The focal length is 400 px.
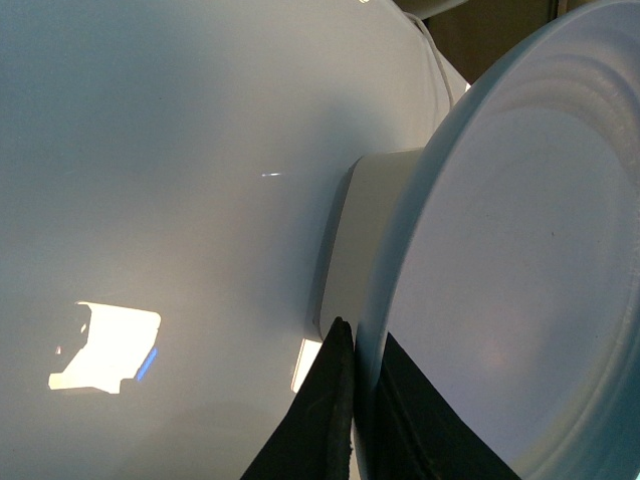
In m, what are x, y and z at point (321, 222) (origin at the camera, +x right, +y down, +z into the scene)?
(0.001, -0.021, 0.481)

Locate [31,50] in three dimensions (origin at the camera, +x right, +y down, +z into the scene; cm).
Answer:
(-21.0, -13.8, 29.2)

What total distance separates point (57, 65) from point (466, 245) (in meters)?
0.330

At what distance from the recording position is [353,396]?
0.263 ft

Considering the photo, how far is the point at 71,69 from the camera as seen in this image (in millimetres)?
309

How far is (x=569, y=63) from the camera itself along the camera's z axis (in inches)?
4.88

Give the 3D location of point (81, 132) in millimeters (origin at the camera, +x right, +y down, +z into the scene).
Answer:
(-188, -85, 315)

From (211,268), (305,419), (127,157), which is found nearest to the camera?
(305,419)

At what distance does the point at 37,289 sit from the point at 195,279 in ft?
0.413

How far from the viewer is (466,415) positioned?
0.141 metres

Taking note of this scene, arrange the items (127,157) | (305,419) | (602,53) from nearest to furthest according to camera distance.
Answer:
(305,419)
(602,53)
(127,157)

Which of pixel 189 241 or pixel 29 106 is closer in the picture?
pixel 29 106

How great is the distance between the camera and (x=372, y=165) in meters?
0.474

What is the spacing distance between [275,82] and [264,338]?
278mm

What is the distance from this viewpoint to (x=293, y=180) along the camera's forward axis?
45.3 centimetres

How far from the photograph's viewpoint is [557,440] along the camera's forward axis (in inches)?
6.92

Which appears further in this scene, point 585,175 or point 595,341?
point 595,341

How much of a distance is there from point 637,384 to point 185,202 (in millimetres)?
349

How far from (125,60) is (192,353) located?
26.8 cm

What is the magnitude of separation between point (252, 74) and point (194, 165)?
0.117 meters

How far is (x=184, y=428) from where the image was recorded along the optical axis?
15.08 inches

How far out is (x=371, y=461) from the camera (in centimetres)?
8.1

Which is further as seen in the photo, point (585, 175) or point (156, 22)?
point (156, 22)
